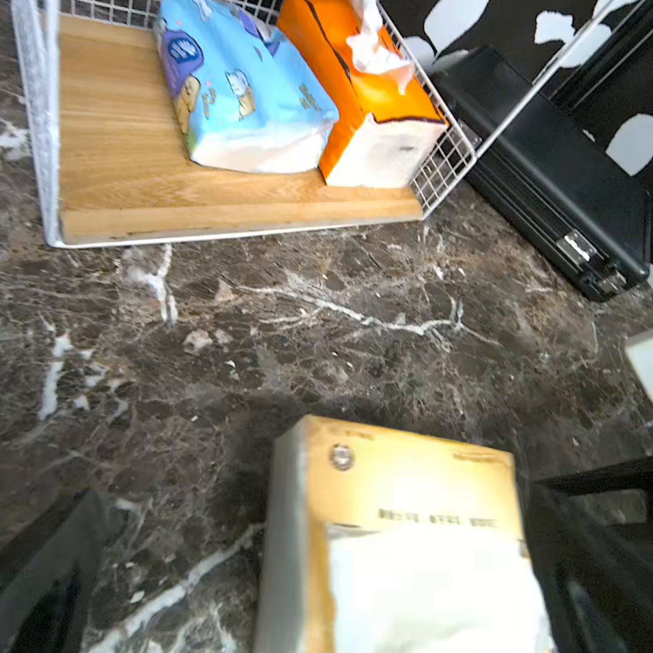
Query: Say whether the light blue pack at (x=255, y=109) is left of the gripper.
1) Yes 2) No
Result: 1
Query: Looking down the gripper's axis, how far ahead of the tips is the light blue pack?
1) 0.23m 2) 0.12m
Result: 1
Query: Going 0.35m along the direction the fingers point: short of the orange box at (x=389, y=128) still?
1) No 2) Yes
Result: 1
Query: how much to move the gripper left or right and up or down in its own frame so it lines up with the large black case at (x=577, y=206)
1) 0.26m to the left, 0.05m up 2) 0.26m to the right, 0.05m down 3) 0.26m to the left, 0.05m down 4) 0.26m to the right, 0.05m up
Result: 2
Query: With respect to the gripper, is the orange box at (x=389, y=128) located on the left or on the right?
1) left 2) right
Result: 2
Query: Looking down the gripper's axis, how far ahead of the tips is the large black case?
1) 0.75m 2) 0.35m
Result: 2
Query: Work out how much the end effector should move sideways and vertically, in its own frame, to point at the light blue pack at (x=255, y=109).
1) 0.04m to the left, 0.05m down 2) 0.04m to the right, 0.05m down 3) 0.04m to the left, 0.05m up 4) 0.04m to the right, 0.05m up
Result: 3
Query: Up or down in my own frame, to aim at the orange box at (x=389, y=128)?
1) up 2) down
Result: 1
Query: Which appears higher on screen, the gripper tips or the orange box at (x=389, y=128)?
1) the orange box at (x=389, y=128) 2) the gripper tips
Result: 1
